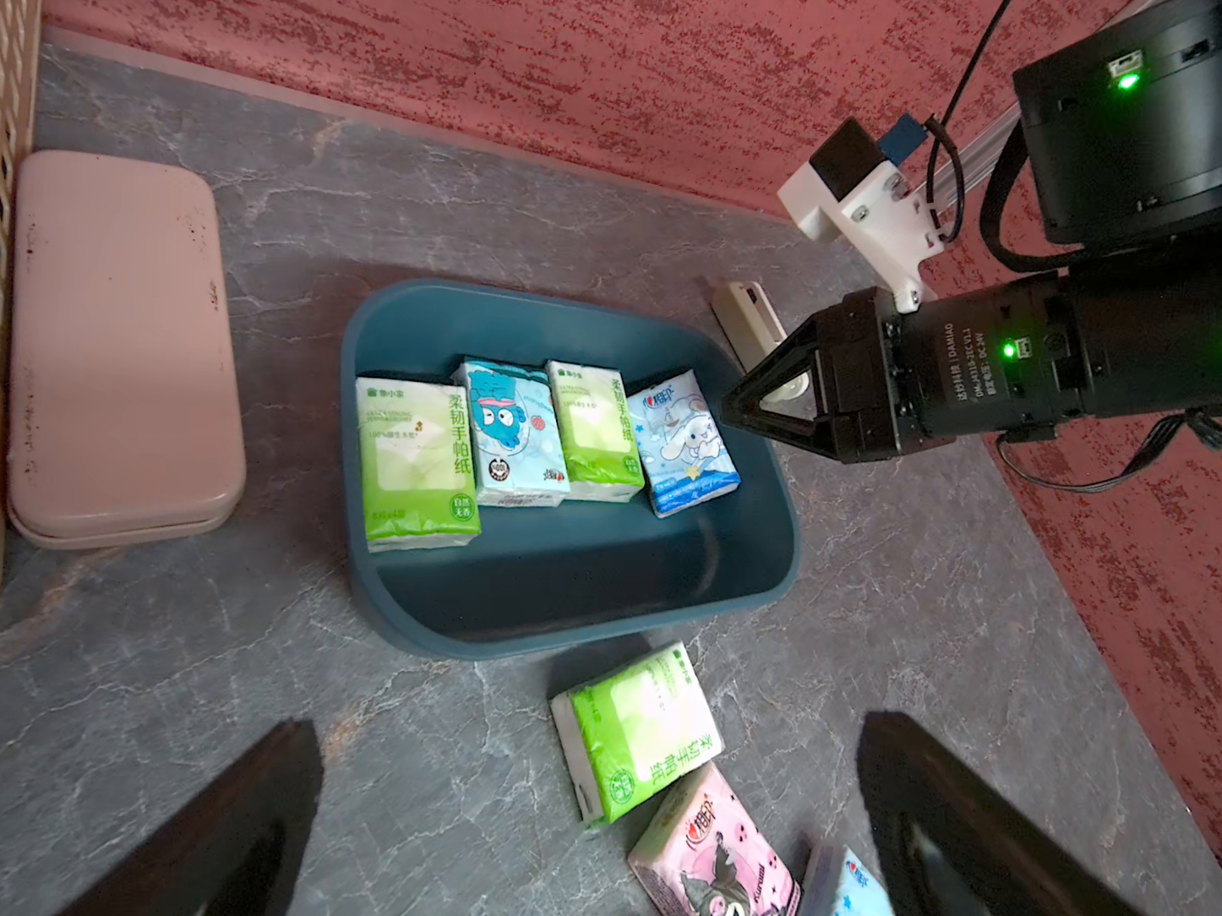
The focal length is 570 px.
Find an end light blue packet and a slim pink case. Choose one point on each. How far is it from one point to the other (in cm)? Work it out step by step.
End light blue packet: at (681, 443), depth ≈ 35.2 cm
Slim pink case: at (120, 339), depth ≈ 22.5 cm
Offset in the image plane ≈ 24.5 cm
Depth offset = 35.2 - 22.5 = 12.7 cm
Total distance = √(offset in the image plane² + depth offset²) = √(24.5² + 12.7²) = 27.6 cm
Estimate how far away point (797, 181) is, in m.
0.278
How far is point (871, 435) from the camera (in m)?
0.236
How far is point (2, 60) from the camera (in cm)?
23.6
